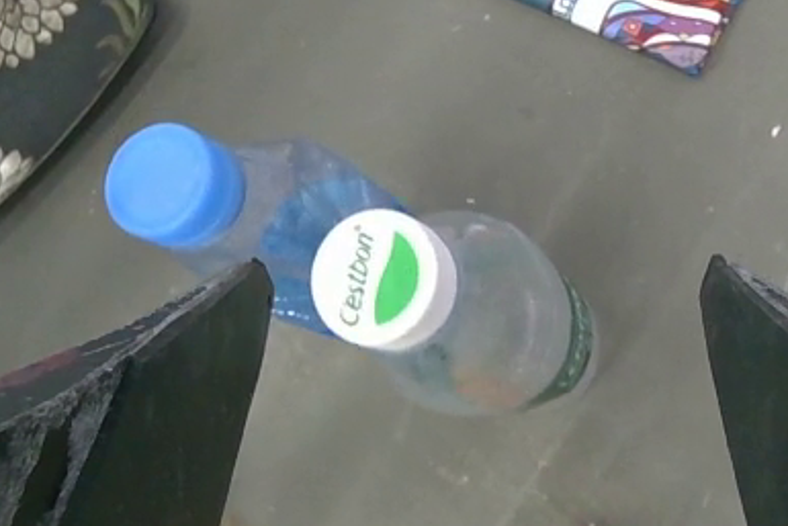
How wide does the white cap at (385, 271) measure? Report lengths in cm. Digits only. 3.4
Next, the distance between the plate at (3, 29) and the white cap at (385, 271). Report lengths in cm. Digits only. 45.8
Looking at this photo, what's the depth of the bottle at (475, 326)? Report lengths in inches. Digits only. 8.5
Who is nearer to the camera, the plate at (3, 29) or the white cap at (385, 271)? white cap
